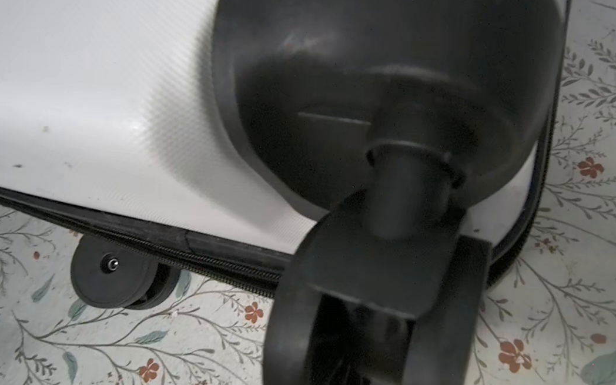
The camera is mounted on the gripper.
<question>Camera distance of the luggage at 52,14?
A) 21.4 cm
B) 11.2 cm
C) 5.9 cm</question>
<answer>B)</answer>
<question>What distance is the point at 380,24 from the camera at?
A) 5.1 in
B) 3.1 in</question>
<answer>B)</answer>
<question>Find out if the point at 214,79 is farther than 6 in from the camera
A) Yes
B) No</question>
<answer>B)</answer>
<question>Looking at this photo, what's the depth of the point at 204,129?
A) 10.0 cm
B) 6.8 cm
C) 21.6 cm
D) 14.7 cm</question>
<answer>A)</answer>
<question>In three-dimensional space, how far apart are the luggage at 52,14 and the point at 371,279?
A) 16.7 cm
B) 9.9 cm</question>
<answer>B)</answer>
